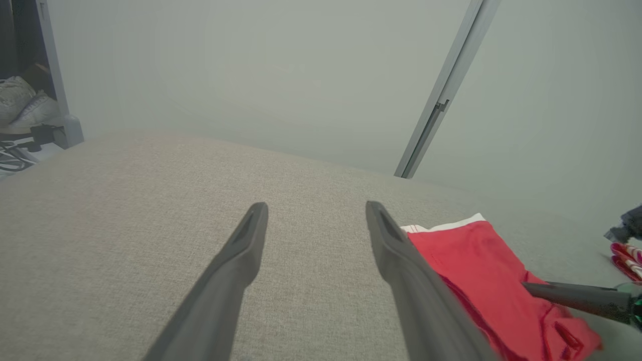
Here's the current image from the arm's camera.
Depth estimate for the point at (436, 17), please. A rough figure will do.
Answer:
596mm
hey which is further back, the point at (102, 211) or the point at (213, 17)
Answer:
The point at (213, 17)
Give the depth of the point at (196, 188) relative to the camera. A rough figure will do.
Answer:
294mm
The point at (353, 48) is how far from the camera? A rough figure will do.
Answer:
622mm
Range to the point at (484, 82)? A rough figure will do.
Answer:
681mm
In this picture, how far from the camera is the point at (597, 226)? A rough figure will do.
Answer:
882mm
